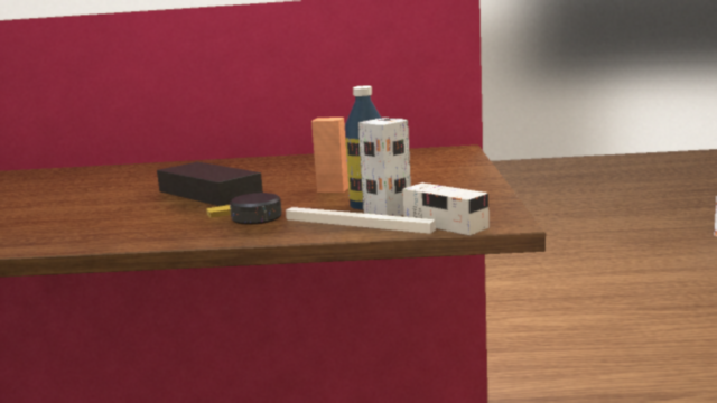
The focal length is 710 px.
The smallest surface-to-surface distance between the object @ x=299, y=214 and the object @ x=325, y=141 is 17 centimetres.
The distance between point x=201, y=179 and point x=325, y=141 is 24 centimetres.
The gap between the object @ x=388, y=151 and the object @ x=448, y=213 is 3 centimetres.
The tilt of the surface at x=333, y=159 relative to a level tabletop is 90°.
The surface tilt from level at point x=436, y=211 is 90°.
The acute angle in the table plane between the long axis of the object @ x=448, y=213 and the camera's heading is 43°.
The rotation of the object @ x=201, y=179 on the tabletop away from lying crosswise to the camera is 46°.
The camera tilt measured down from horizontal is 14°.
